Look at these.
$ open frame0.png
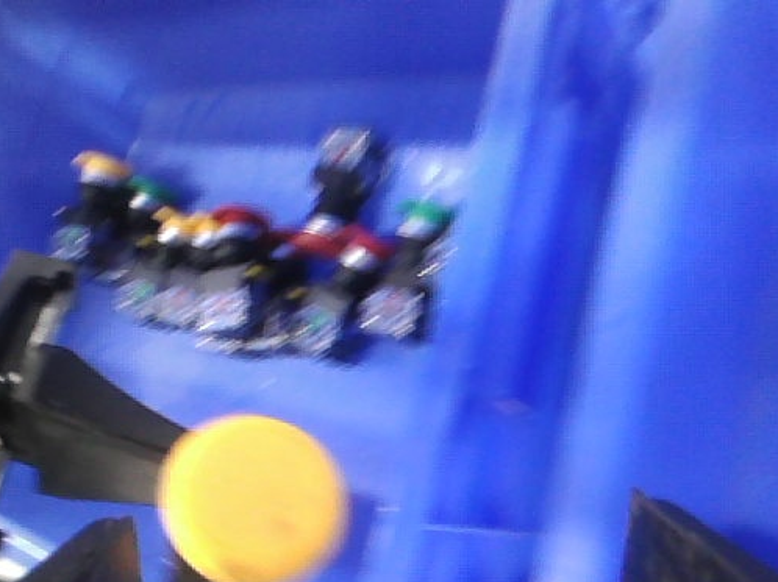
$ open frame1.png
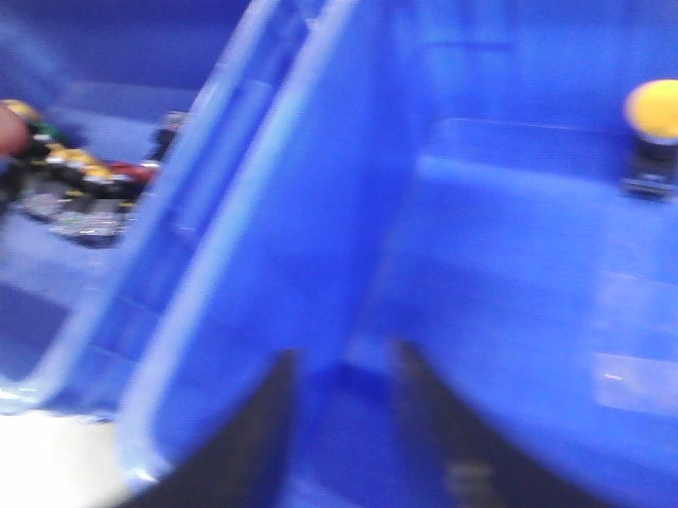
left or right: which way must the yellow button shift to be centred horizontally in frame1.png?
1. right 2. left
2. left
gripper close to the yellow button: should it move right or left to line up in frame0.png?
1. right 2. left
2. left
